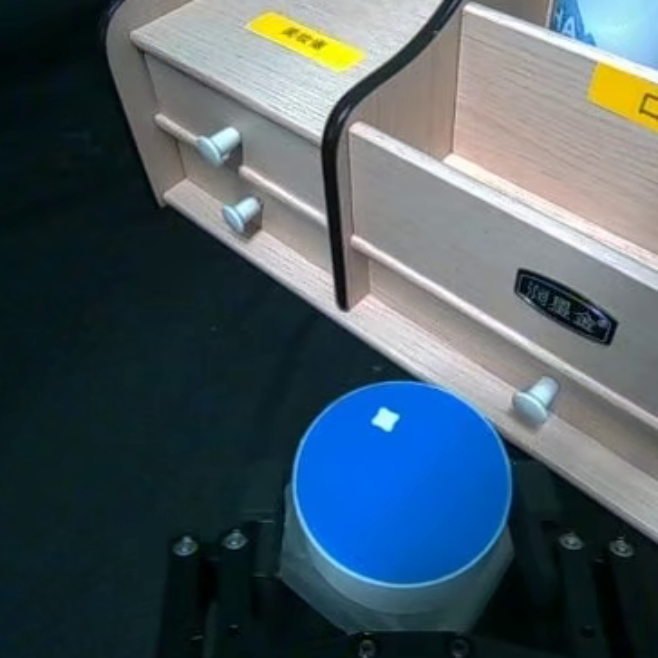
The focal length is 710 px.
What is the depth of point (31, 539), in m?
0.220
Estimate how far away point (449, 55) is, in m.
0.235
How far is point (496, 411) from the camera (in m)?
0.240
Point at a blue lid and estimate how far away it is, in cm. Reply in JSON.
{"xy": [402, 483], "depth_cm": 14.9}
